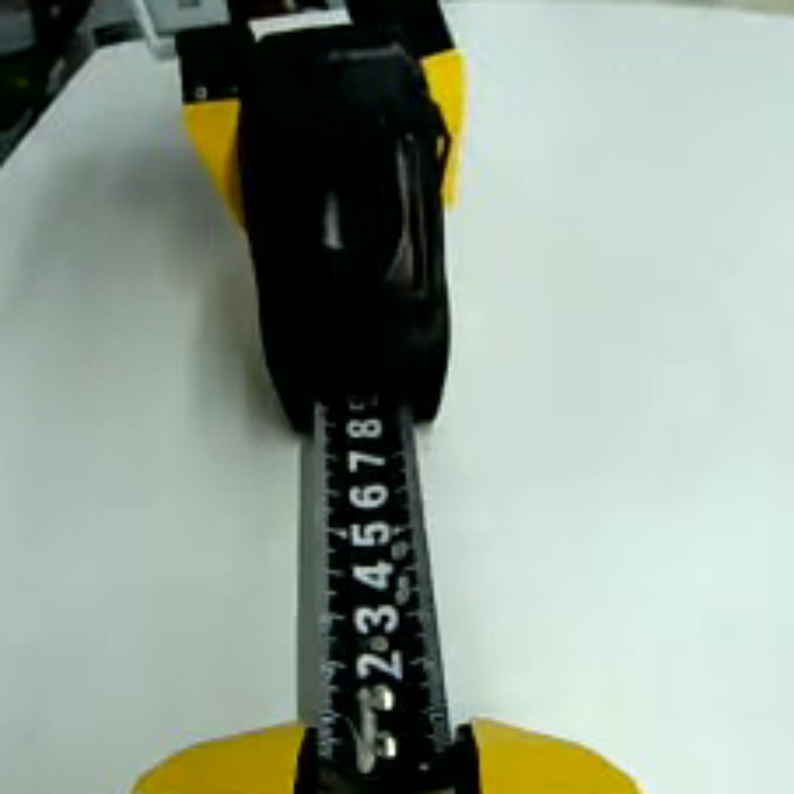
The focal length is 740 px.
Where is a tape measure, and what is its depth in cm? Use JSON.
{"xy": [383, 690], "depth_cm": 11.8}
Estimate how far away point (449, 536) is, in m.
0.162
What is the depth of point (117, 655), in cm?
14.1
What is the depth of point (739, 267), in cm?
22.9
